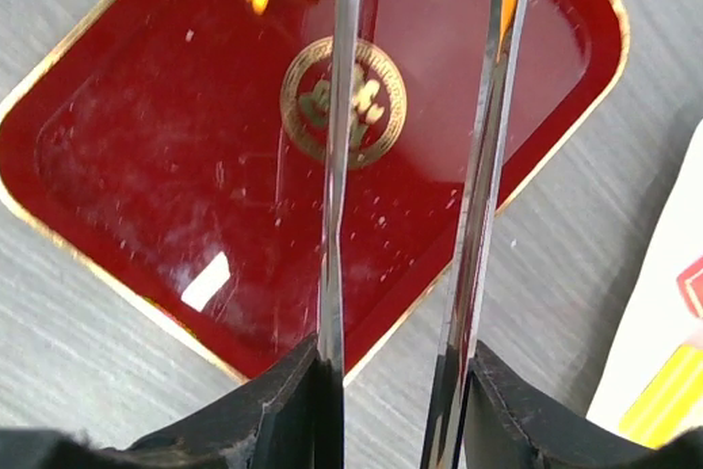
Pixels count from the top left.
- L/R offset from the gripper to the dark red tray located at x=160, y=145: left 3.8 inches
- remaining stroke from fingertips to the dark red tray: 3.9 inches
